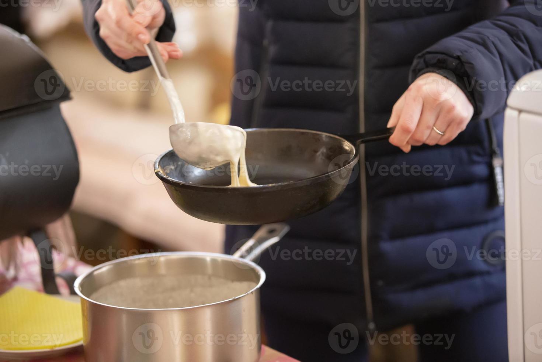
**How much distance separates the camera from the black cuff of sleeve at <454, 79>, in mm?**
1022 millimeters

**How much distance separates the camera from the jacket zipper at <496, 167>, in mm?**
1208 millimeters

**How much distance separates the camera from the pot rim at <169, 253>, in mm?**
1015 millimeters

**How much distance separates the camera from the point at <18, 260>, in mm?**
1204 millimeters

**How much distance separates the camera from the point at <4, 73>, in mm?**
1038 millimeters

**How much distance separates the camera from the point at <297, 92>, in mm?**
1231 millimeters

